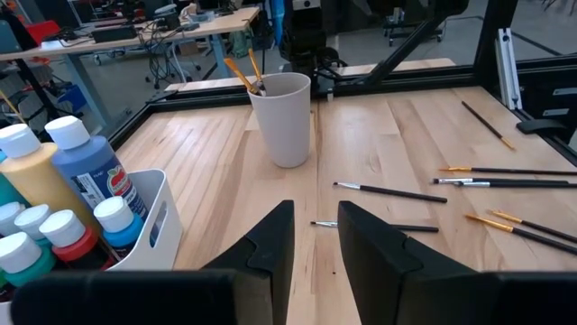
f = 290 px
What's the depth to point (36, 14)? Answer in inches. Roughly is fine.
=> 144 in.
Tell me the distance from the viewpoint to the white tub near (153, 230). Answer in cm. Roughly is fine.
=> 29 cm.
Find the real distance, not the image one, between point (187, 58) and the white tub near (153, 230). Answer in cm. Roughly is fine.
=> 379 cm.
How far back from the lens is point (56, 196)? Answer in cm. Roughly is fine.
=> 28 cm.
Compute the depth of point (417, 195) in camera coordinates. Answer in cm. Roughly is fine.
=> 36 cm.
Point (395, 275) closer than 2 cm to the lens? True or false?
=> False.
